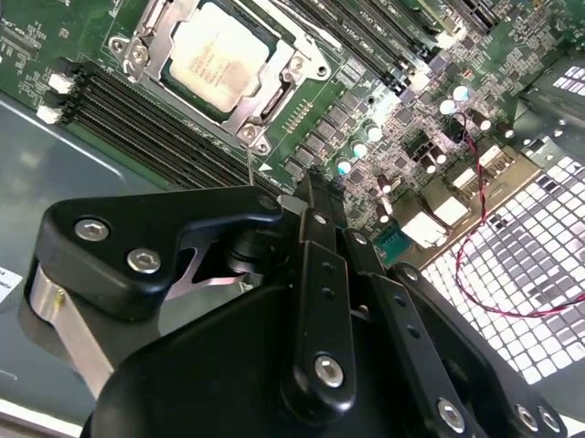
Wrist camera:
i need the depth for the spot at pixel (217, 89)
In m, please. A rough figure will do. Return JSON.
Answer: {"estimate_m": 0.19}
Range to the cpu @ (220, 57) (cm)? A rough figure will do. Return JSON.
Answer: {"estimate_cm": 19}
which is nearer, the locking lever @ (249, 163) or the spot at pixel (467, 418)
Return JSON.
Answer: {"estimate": "spot at pixel (467, 418)"}
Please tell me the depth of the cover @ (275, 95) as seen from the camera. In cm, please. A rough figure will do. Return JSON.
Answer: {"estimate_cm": 20}
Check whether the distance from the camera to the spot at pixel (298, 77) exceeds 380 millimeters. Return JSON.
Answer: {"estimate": false}
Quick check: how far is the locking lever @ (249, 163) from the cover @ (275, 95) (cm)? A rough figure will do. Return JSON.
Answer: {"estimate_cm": 5}
